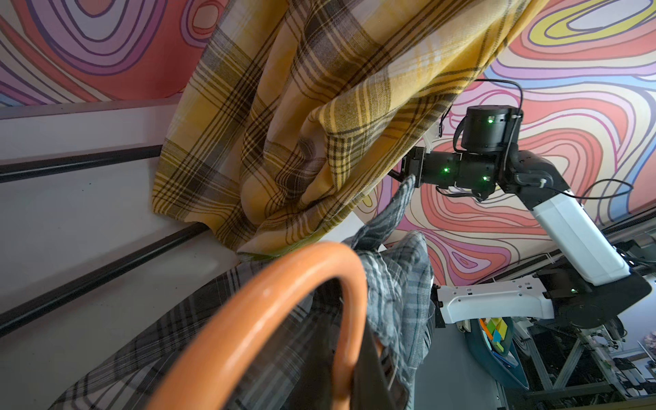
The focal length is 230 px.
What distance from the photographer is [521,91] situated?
55.9 cm

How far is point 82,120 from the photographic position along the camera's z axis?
38.4cm

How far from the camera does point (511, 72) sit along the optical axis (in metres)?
0.566

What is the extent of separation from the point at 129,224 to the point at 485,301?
644 mm

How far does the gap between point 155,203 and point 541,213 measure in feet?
2.048

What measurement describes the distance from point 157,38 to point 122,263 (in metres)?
0.408

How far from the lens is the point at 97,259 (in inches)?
11.73

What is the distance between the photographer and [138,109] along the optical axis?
1.534 feet

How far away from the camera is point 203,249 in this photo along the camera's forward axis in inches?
15.44

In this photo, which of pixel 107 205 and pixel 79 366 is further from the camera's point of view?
pixel 107 205

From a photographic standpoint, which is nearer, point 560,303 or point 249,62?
point 249,62

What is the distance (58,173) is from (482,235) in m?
0.974

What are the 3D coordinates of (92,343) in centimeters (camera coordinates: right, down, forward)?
(-26.7, 14.9, 25.7)

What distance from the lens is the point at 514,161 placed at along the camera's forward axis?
13.80 inches

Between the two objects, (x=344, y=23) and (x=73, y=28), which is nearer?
(x=344, y=23)

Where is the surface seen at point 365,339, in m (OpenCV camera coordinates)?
(0.012, 0.044, 0.078)

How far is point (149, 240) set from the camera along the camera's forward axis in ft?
1.139

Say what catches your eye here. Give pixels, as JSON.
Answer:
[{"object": "orange hanger", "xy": [284, 301]}]
